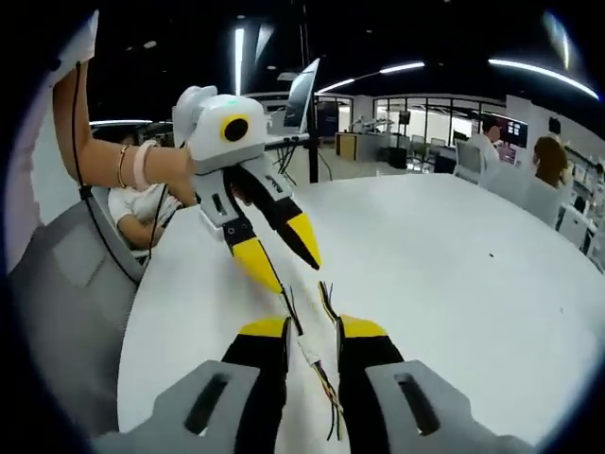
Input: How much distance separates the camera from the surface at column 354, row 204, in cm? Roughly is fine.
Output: About 47 cm
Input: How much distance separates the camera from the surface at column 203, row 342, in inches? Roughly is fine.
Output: About 6 in
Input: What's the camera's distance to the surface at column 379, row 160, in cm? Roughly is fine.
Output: About 474 cm
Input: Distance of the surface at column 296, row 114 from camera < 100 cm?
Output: Yes
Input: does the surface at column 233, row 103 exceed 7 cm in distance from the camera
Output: Yes
